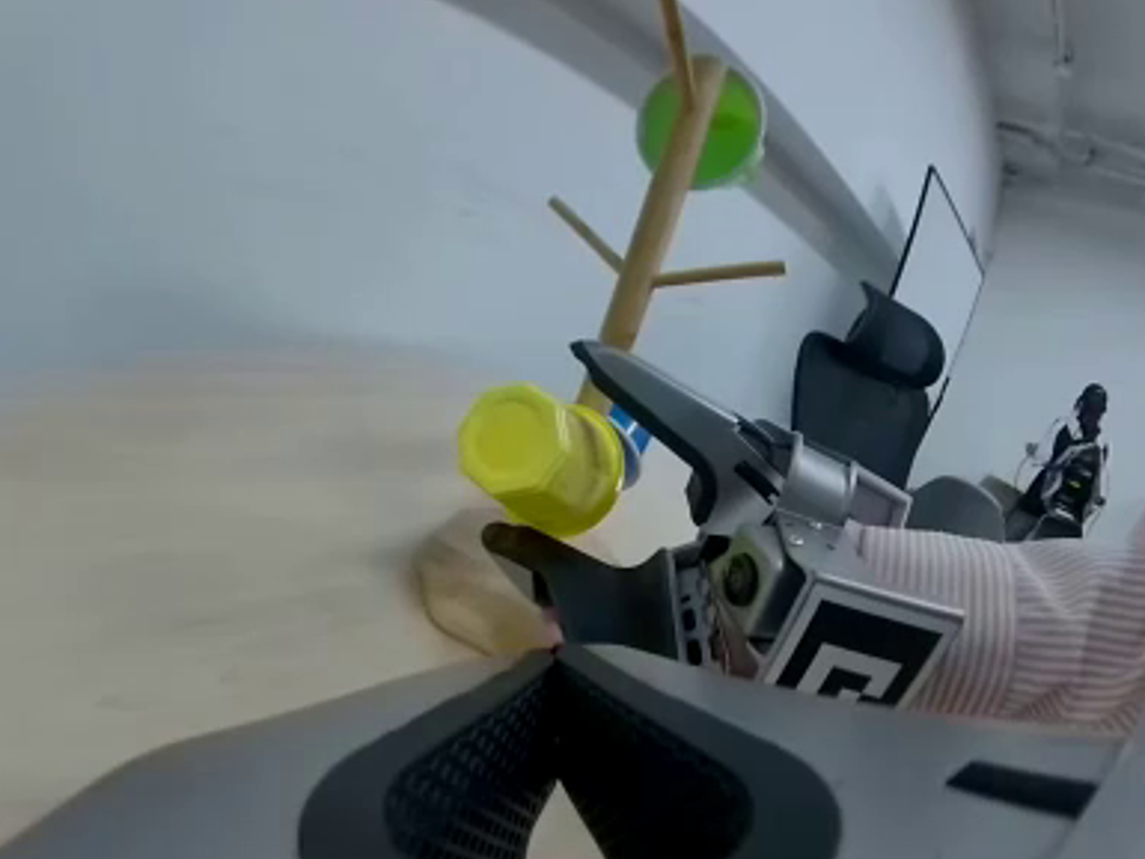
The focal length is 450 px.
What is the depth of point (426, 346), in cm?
80.7
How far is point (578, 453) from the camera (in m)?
0.18
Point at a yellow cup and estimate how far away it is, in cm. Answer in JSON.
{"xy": [542, 456], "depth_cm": 17.4}
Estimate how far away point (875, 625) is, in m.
0.11
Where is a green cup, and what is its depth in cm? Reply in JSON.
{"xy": [733, 144], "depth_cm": 20.9}
